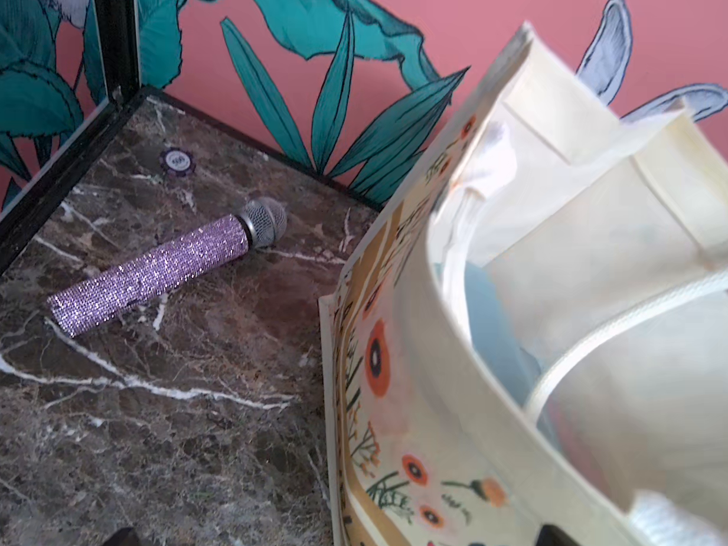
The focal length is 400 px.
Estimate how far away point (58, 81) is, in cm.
43.0
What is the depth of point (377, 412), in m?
0.170
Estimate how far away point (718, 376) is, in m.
0.253
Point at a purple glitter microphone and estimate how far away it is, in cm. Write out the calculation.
Location: (172, 272)
Opposite edges: (56, 322), (286, 211)
Apparent size = sqrt((286 - 56)**2 + (322 - 211)**2) = 255 px
Actual size ~ 23.5 cm
Distance = focal length * actual size / apparent size = 400 * 23.5 / 255 = 36.9 cm
